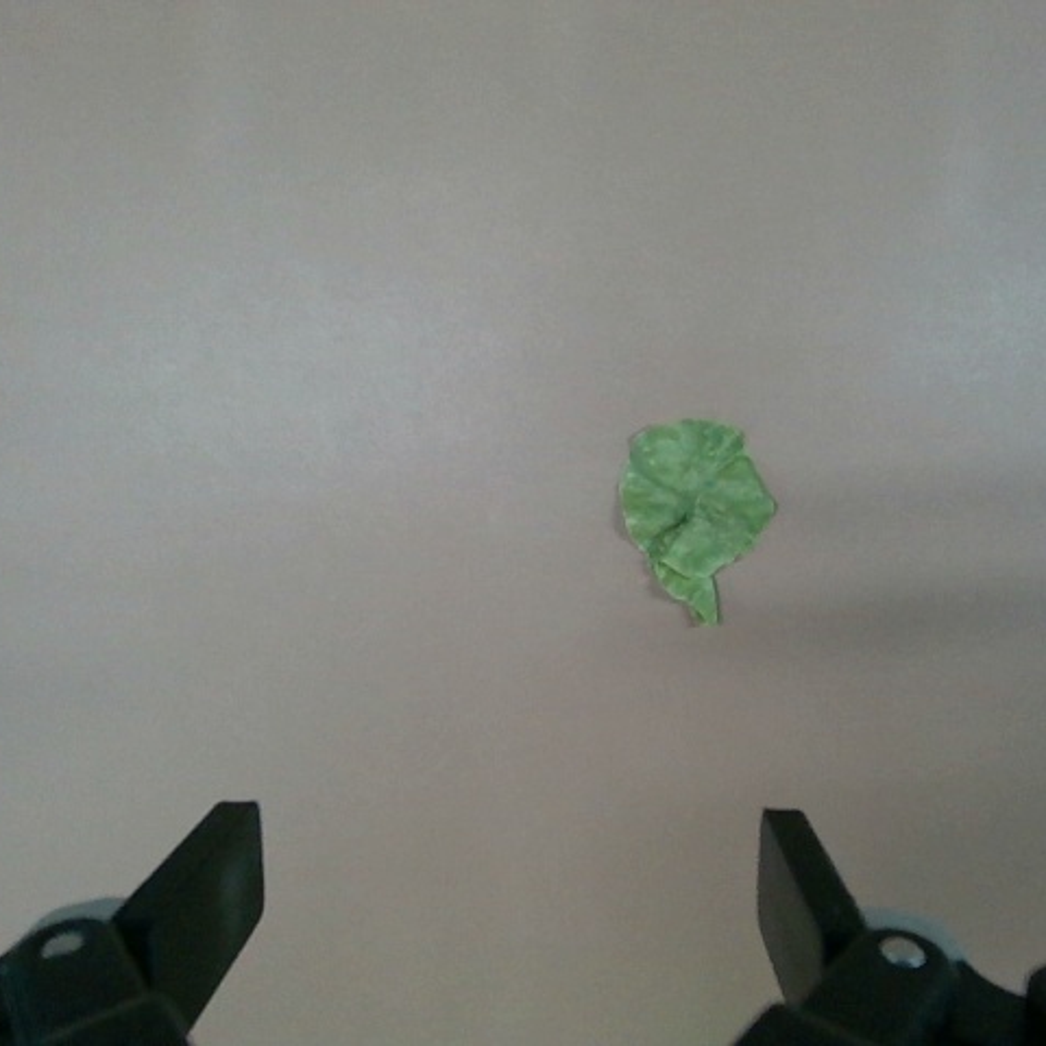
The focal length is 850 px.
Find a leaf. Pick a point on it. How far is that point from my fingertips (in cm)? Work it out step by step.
Where the fingertips would meet: at (513, 851), depth ≈ 16.4 cm
Leaf: at (694, 495), depth ≈ 61.2 cm
Forward = object depth − fingertip depth = 61.2 − 16.4 = 44.8 cm
Right of the fingertips ≈ 10.2 cm
Down from the fingertips ≈ -8.9 cm
Straight-line distance = √(forward² + right² + down²) = √(44.8² + 10.2² + (-8.9)²) = 46.8 cm
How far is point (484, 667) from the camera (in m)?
0.641
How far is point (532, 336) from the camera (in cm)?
60.9
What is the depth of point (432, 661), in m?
0.641
